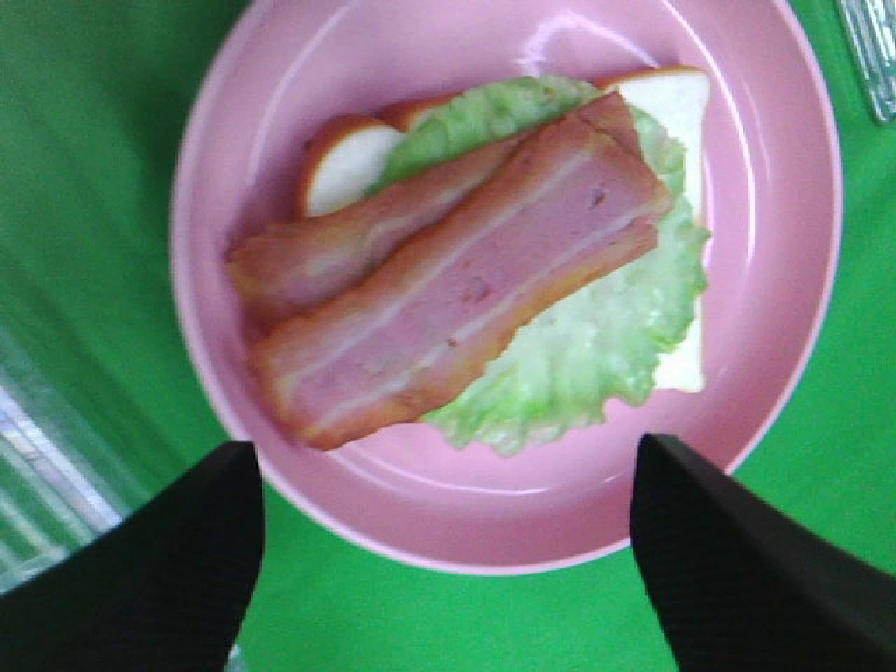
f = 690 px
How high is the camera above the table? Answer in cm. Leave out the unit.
21.4
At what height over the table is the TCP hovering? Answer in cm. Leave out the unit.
11.0
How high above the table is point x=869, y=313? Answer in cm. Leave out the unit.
0.0
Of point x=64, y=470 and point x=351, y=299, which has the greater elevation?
point x=351, y=299
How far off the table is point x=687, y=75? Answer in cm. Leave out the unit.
2.2
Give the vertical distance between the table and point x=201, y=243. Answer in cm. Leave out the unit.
2.3
